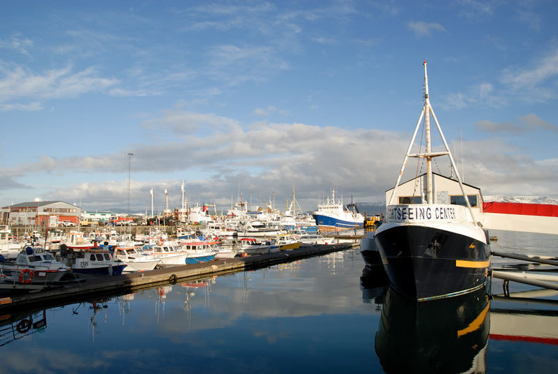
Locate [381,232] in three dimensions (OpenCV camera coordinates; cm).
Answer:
(524, 234, 2058)

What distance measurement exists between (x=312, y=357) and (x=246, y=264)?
2819cm

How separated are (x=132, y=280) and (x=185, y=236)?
34.9 meters

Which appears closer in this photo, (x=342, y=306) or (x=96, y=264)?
(x=342, y=306)

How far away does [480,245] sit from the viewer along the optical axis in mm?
20359

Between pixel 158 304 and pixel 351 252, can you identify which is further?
pixel 351 252

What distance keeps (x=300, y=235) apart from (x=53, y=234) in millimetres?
41772

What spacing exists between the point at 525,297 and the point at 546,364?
1302 cm

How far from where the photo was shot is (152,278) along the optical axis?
96.5 feet

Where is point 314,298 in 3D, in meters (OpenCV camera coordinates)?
(2.21, 6.86, 24.75)

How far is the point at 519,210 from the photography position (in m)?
33.0

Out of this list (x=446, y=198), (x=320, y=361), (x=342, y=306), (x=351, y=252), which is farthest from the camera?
(x=351, y=252)

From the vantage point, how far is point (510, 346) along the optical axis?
50.0 ft

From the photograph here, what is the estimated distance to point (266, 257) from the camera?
46.1 metres

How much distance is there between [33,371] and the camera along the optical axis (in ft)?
43.3

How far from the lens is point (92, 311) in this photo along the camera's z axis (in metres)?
21.2

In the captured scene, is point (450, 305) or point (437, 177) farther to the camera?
point (437, 177)

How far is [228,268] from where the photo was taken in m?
38.4

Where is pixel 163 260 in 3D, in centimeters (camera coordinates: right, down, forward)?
(-1097, 699, 3816)

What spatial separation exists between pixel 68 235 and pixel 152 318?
47.7 metres

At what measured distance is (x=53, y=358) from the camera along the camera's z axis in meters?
14.4

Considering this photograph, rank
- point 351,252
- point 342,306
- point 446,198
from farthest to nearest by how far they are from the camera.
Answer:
1. point 351,252
2. point 446,198
3. point 342,306

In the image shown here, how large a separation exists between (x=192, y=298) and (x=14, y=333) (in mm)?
9457
